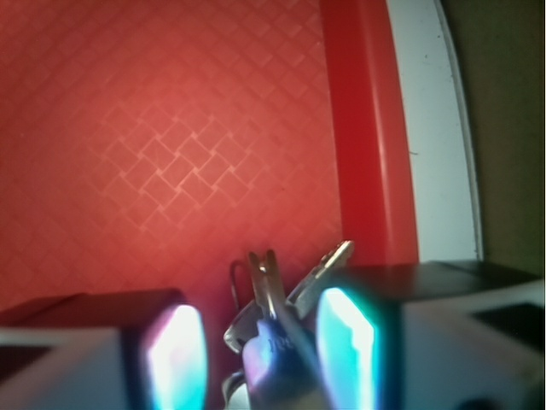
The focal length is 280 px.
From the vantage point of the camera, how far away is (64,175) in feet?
0.291

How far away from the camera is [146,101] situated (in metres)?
0.094

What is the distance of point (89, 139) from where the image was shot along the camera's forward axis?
0.091 metres

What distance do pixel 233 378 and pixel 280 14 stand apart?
0.416ft

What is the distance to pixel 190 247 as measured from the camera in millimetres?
93

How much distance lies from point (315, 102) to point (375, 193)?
0.040m

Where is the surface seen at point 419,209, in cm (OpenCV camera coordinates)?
(6.4, 0.0, 11.0)

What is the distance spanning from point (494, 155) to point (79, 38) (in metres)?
0.162

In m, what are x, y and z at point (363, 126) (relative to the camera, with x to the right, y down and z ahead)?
(0.033, -0.026, 0.089)

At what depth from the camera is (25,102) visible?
0.088 metres

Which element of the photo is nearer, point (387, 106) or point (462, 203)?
point (387, 106)

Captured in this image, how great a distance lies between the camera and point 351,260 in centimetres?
9.6

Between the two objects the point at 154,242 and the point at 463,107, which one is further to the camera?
the point at 463,107

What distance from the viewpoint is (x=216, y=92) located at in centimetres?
9.7

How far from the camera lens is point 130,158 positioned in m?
0.092

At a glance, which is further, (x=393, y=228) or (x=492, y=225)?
(x=492, y=225)

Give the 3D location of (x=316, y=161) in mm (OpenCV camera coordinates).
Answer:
(20, -17, 99)

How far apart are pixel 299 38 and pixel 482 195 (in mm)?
97

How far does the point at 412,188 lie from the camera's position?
3.31 inches

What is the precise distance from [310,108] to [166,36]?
0.186ft

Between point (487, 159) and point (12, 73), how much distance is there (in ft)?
0.598
